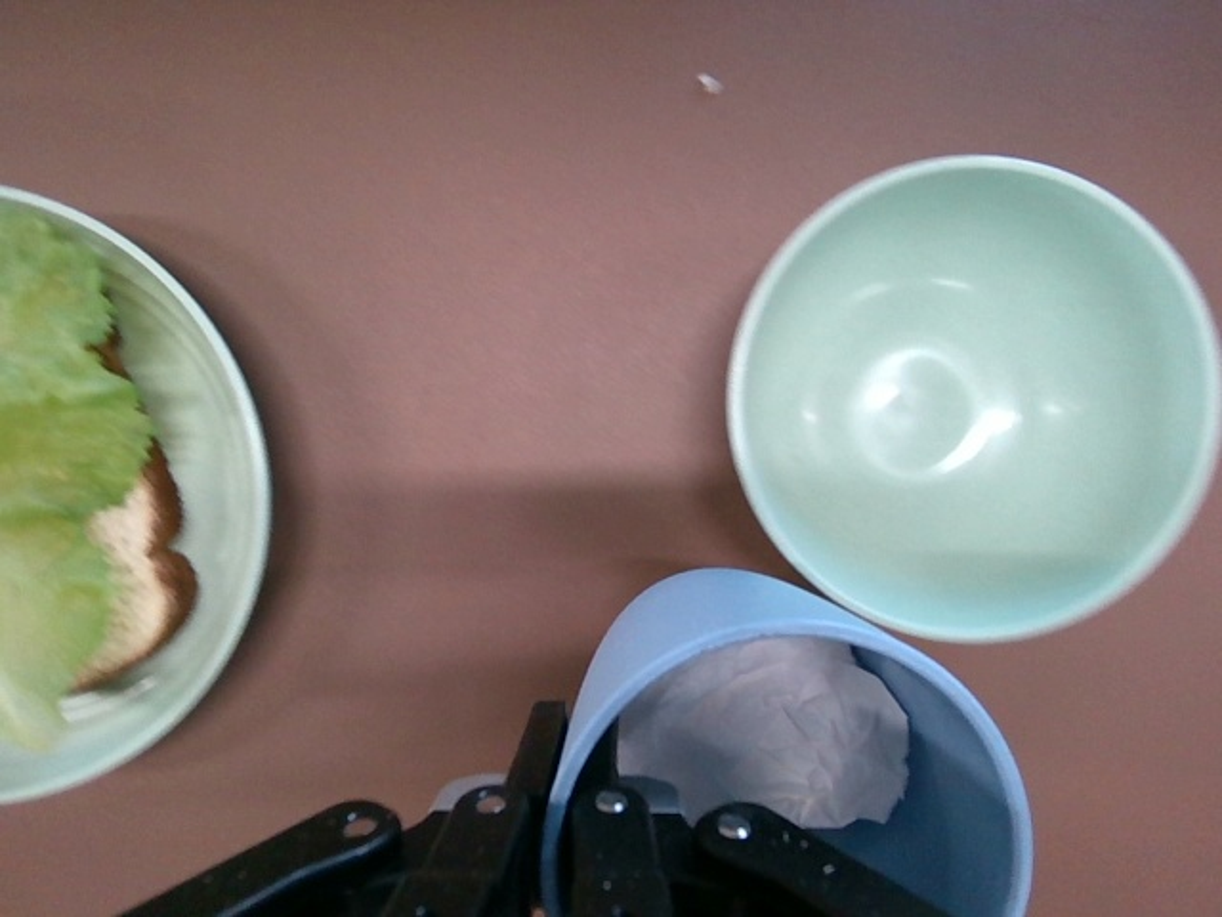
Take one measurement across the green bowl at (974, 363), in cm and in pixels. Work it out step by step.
Physical size ≈ 13.5 cm
Edge pixels: (973, 157), (973, 640)
Apparent size = 640 - 157 = 483 px
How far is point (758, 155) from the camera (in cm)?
25.5
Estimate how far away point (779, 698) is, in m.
0.167
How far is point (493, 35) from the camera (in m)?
0.254
